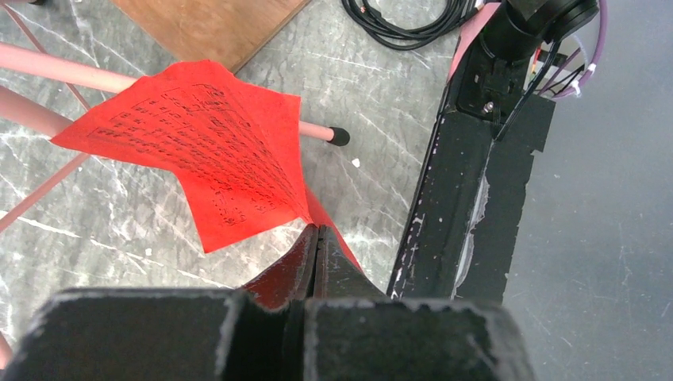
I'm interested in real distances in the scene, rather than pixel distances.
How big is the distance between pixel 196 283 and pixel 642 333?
1.581 ft

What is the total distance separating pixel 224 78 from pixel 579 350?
43.4 centimetres

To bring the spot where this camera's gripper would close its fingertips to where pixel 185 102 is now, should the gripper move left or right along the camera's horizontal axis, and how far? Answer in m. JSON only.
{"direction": "left", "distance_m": 0.063}

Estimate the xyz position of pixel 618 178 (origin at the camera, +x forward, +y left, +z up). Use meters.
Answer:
(0.392, -0.328, 0.016)

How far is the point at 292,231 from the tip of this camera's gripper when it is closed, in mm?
227

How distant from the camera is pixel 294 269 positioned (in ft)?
0.312

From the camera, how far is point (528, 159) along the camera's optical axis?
0.391 m

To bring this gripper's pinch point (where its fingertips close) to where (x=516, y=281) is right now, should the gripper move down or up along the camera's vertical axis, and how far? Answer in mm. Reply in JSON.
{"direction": "down", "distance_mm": 79}

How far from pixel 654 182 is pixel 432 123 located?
0.874ft

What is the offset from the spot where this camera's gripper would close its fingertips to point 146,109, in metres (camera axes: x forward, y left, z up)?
(0.007, 0.081, 0.056)

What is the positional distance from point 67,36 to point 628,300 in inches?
27.72

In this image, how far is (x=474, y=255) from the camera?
0.372m

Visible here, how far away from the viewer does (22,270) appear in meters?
0.355

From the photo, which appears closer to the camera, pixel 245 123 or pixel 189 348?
pixel 189 348

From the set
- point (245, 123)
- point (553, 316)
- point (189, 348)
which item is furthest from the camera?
point (553, 316)

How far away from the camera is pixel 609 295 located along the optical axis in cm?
37.2

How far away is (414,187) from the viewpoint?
1.260 feet

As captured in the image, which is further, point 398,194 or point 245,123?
point 398,194

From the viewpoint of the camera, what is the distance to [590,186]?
0.389 metres

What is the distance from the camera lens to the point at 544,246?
377mm

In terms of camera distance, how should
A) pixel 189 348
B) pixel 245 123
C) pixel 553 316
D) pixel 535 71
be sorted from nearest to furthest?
1. pixel 189 348
2. pixel 245 123
3. pixel 553 316
4. pixel 535 71

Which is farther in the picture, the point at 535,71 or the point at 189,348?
the point at 535,71

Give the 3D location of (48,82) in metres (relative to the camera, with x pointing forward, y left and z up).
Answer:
(0.388, 0.328, 0.126)

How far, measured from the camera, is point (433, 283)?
0.367 meters

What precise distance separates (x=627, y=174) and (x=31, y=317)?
2.199 ft

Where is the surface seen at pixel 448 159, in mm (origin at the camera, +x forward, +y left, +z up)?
(390, -129, 37)

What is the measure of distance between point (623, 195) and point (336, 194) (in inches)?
12.98
